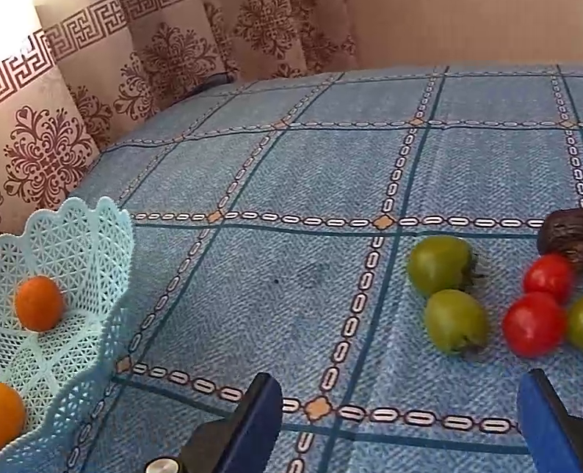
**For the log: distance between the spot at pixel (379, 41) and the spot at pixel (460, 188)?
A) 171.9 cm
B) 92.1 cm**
B) 92.1 cm

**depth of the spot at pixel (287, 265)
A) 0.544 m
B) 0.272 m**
B) 0.272 m

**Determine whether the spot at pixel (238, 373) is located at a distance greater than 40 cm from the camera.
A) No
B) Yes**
A) No

